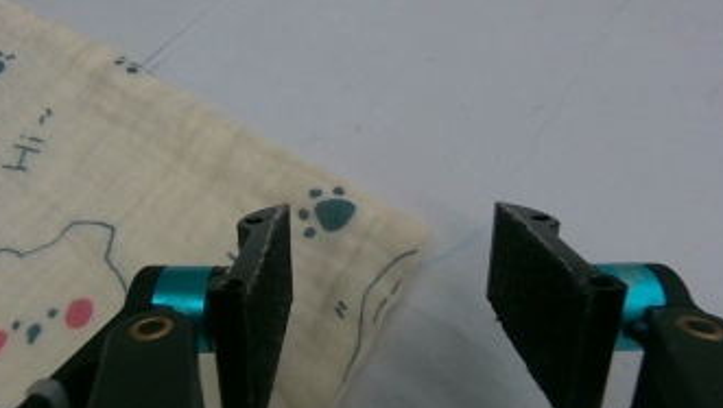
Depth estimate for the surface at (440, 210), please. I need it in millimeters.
The camera is 127 mm from the surface at (440, 210).

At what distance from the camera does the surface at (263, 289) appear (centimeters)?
About 7.7 cm from the camera.

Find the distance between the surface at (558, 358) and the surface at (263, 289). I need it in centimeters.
4.7 cm

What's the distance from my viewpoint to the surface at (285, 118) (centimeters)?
Estimated at 14.8 cm.

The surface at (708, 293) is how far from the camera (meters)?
The depth is 0.112 m.

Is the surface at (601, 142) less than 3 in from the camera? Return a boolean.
False

